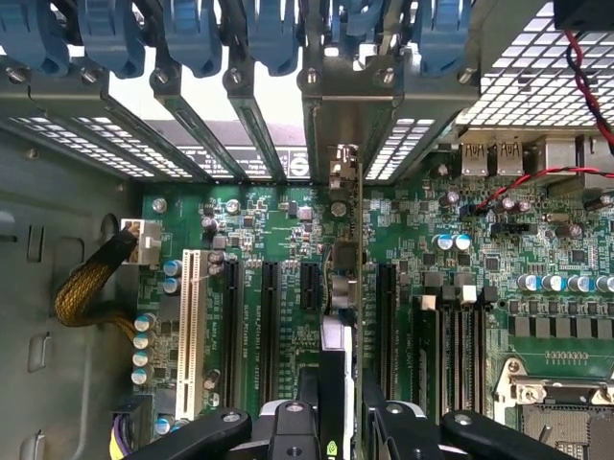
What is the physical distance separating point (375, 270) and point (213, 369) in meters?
0.102

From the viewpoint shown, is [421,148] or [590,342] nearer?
[421,148]

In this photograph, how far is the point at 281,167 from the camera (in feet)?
0.597

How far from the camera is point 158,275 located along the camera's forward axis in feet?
0.684

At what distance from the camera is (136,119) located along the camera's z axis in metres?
0.121

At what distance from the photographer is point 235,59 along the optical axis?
101 millimetres

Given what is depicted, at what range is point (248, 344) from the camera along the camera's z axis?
8.03 inches

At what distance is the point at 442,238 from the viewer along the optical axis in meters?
0.197

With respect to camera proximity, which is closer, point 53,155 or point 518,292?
point 53,155

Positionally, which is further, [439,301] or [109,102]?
[439,301]

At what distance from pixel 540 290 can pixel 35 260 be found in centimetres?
23.9

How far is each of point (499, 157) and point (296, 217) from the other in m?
0.109

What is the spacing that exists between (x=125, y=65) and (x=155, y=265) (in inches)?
5.15

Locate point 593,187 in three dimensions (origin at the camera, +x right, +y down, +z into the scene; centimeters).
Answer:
(13.6, -2.2, 17.7)

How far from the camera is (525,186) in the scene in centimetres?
20.4

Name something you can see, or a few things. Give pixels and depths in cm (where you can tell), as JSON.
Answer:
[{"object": "gpu", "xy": [343, 268], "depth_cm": 14.4}, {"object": "braided yellow cable", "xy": [91, 287]}, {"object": "motherboard", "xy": [277, 219], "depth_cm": 21.0}]

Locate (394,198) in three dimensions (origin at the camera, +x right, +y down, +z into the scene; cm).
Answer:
(4.9, -2.0, 20.8)

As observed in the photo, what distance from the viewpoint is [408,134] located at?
12.8 centimetres
